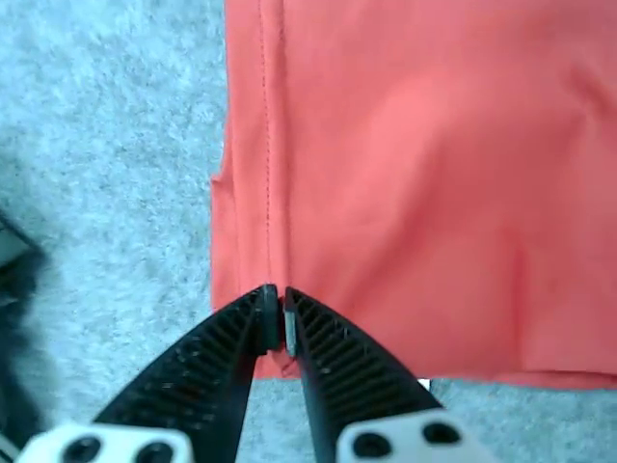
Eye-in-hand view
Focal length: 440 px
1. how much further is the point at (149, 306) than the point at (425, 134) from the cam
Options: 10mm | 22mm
22mm
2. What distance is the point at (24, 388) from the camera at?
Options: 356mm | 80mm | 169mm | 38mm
169mm
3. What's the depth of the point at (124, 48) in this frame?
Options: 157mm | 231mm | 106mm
157mm
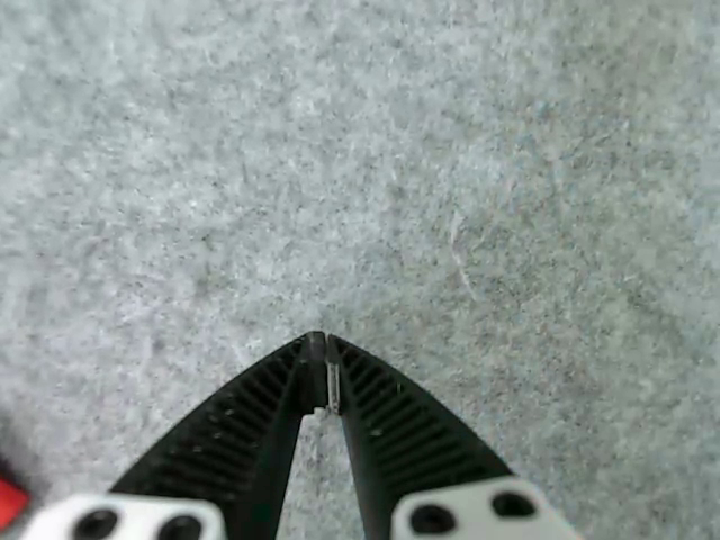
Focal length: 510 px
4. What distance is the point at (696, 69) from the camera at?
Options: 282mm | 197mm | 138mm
138mm
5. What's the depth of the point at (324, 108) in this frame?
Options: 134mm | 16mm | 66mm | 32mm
134mm
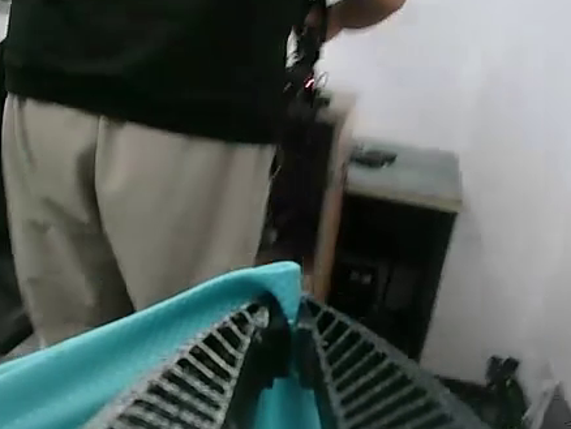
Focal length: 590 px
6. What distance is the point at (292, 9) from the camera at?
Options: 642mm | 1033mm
642mm
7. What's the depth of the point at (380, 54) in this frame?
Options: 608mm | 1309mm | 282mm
1309mm
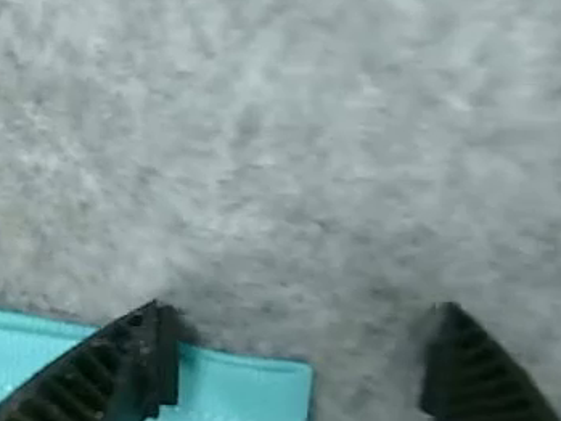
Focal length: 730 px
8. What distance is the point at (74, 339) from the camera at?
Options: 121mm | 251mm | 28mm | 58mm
121mm
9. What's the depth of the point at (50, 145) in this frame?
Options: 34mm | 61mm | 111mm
111mm
